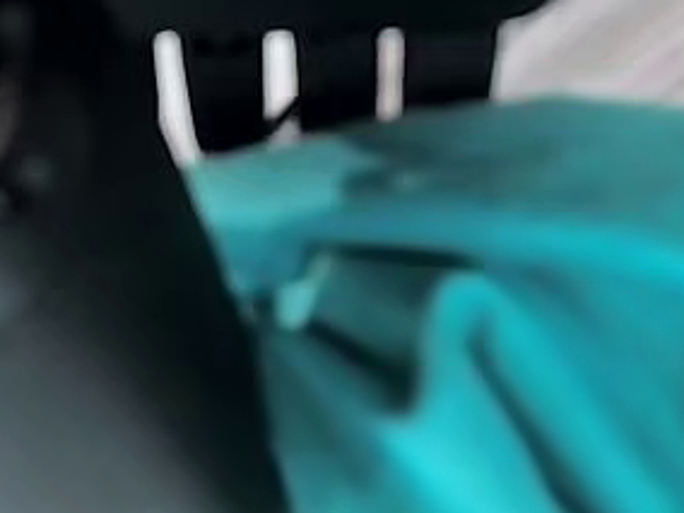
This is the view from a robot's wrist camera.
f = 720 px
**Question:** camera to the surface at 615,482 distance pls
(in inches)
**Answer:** 3.6 inches

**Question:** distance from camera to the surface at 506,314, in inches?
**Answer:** 3.6 inches

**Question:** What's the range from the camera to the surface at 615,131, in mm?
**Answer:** 100 millimeters

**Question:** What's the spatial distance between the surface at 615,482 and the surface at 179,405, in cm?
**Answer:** 5.6 centimeters

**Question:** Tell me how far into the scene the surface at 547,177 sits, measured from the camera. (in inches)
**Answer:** 3.8 inches

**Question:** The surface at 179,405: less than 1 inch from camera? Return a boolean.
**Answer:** false

